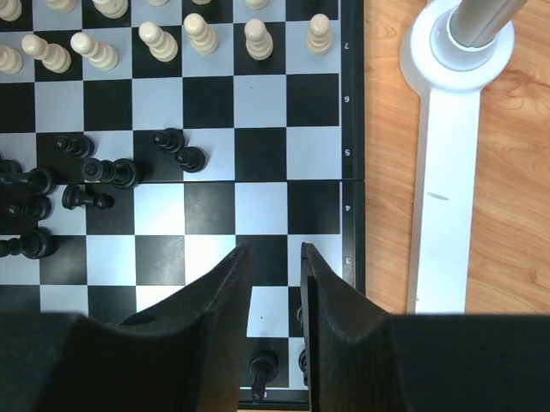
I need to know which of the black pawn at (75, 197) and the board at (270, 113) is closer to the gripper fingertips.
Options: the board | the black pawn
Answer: the board
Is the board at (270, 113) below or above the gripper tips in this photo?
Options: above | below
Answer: above
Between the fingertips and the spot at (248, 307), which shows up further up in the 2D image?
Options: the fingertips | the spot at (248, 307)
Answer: the fingertips
